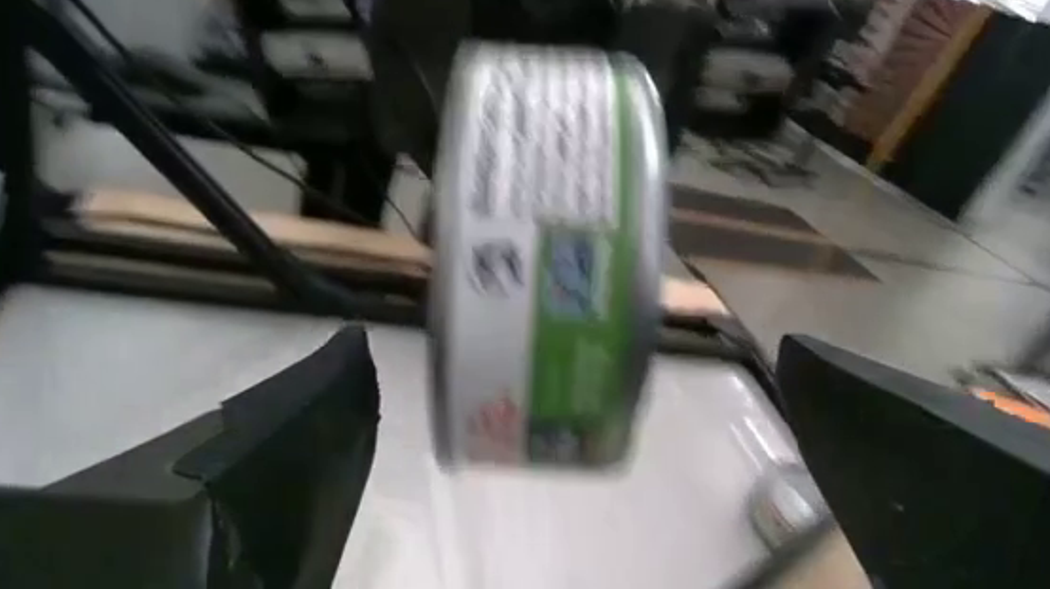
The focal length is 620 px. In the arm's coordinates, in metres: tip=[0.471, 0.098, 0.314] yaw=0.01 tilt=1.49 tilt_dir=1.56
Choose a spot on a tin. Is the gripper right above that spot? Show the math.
Tin: pixel (544, 258)
Going straight down, the gripper lands at: (593, 355)
Error right in the image ≈ -0.014 m
Error up in the image ≈ -0.002 m
Image right, in the arm's axes = (cos(yaw), sin(yaw)) = (cos(0.01), sin(0.01)) = (1.000, 0.010)
Image up, in the arm's axes = (-sin(yaw), cos(yaw)) = (-0.010, 1.000)
Move = error right · image right + error up · image up = -0.014 · (1.000, 0.010) + (-0.002) · (-0.010, 1.000) = (-0.014, -0.002) m
New position = tip + move = (0.471, 0.098) + (-0.014, -0.002) = (0.457, 0.096) m
Distance to move = √((-0.014)² + (-0.002)²) = 0.014 m
Lined up (within 0.02 m)? 0.014 < 0.02, so yes
